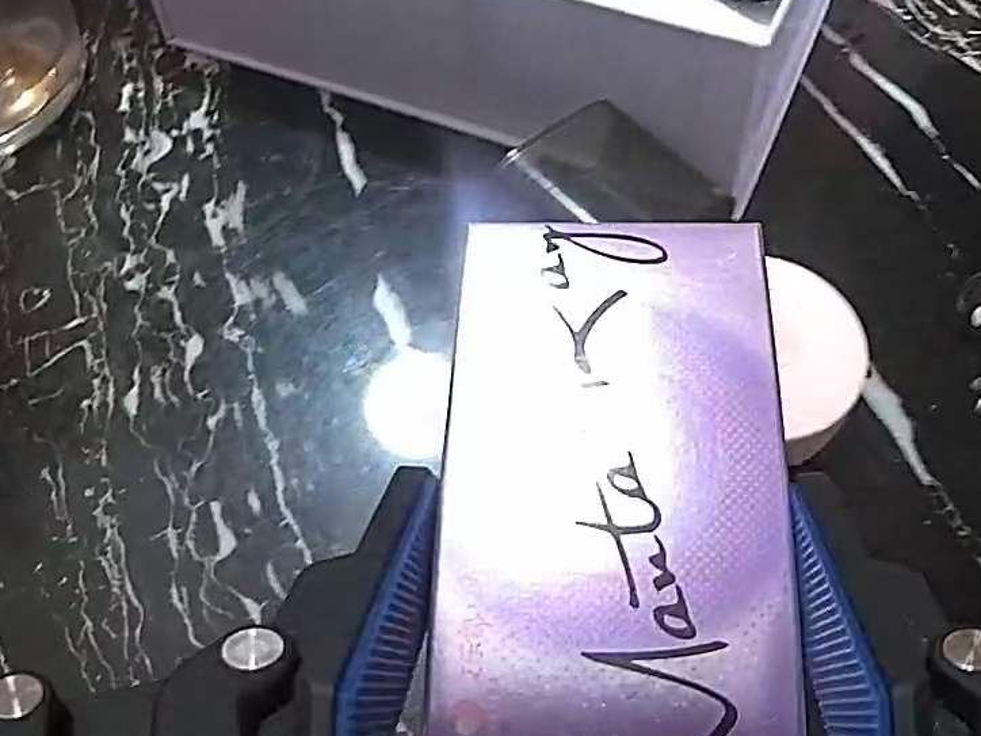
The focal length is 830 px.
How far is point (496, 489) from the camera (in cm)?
11.2
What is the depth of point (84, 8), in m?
0.296
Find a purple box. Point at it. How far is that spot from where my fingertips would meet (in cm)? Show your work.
Where the fingertips would meet: at (602, 490), depth ≈ 13.1 cm
Purple box: at (618, 637), depth ≈ 10.0 cm
Forward = object depth − fingertip depth = 10.0 − 13.1 = -3.1 cm
Right of the fingertips ≈ 0.2 cm
Down from the fingertips ≈ 1.2 cm
Distance = √(forward² + right² + down²) = √((-3.1)² + 0.2² + 1.2²) = 3.3 cm
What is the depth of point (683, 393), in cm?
12.0
